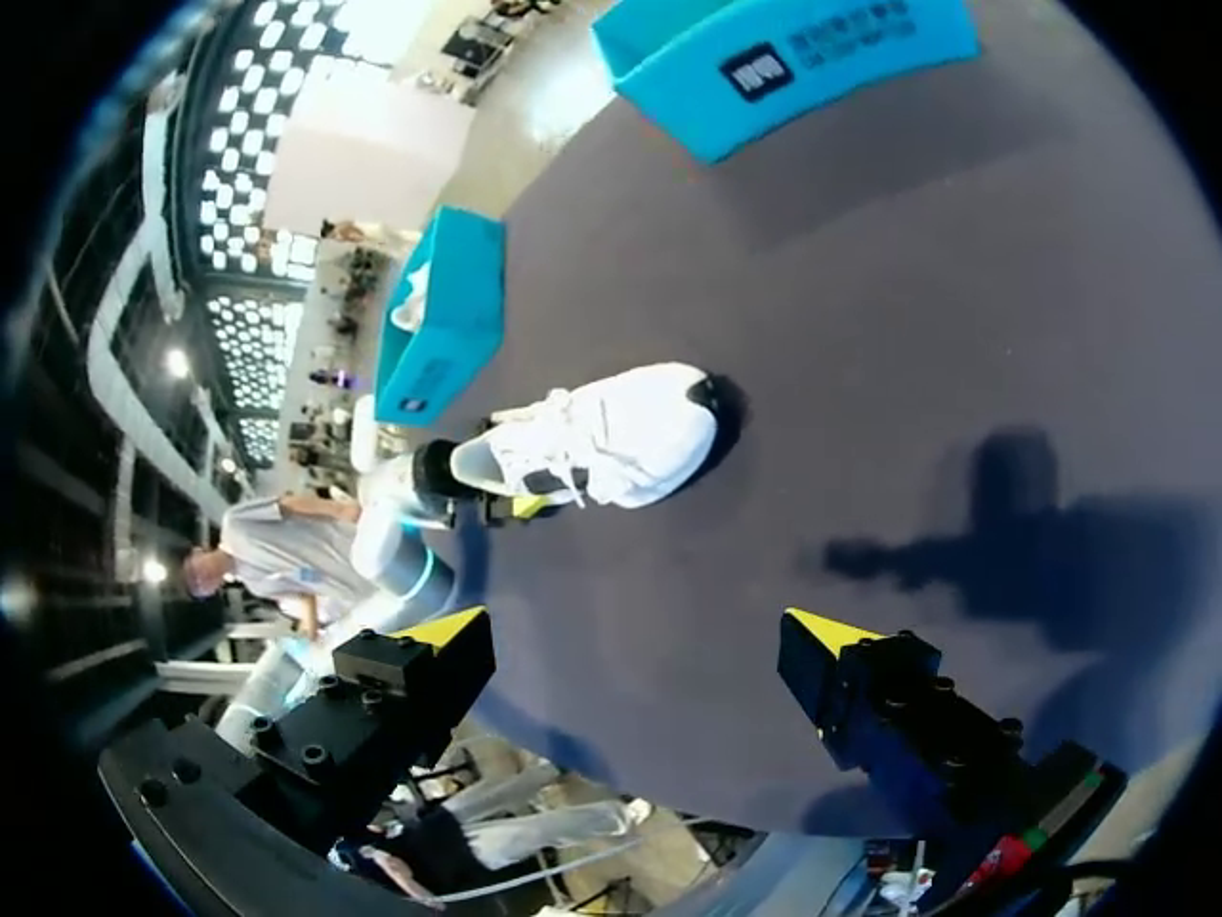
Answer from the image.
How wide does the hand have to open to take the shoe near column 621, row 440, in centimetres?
9.7 cm
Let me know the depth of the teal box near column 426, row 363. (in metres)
0.586 m
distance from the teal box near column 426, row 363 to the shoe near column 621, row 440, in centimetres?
46.6 cm
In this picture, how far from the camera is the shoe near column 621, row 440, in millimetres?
304 mm
